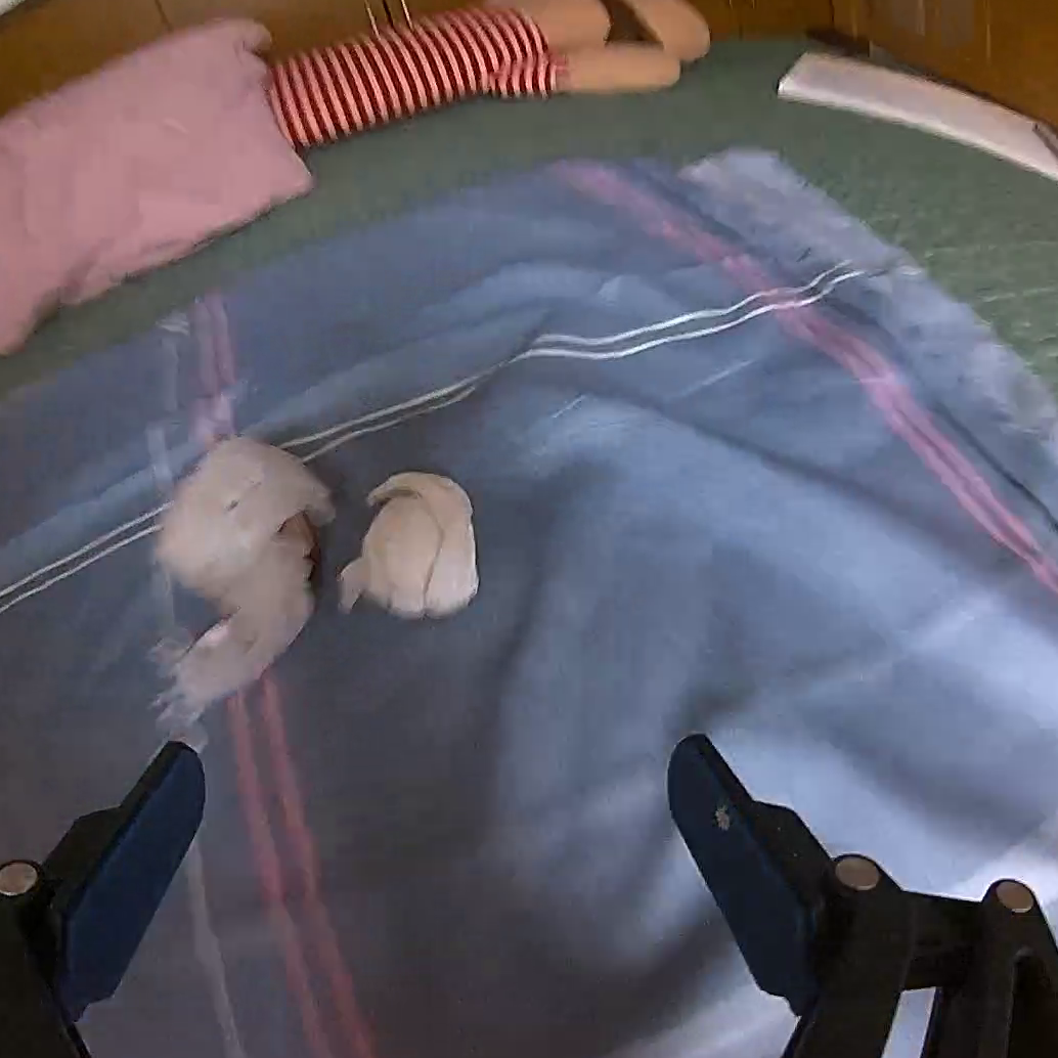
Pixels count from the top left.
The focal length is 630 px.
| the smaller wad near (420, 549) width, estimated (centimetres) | 4.3 |
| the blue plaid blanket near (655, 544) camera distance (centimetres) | 23.1 |
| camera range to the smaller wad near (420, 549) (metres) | 0.228 |
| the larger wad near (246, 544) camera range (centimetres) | 22.0 |
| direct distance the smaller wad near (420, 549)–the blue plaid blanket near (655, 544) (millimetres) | 89 |
